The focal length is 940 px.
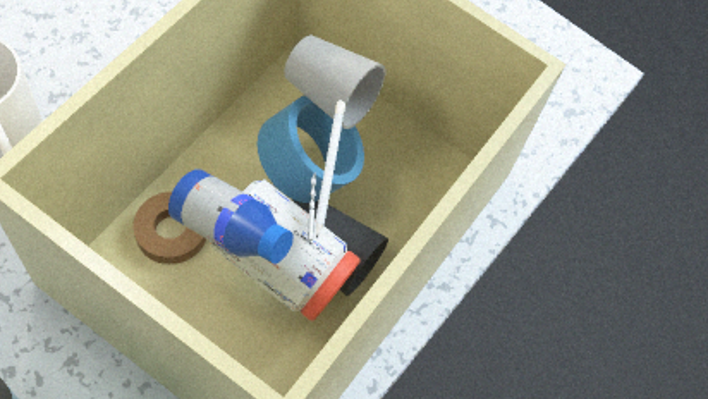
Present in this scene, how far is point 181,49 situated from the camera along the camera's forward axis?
0.85 metres

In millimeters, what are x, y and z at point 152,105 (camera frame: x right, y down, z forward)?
(-185, -87, 875)

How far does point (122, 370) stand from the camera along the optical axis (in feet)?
2.96

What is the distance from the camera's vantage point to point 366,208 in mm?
995

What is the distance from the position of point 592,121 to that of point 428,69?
23.5 centimetres

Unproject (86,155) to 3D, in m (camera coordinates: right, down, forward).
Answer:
(-0.230, -0.039, 0.830)

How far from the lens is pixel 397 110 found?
1.05m

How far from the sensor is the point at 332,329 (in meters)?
0.93

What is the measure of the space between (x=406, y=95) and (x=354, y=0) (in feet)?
0.41

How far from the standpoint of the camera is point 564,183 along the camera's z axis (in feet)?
6.56

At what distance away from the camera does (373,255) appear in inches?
37.71

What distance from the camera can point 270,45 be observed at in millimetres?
1024
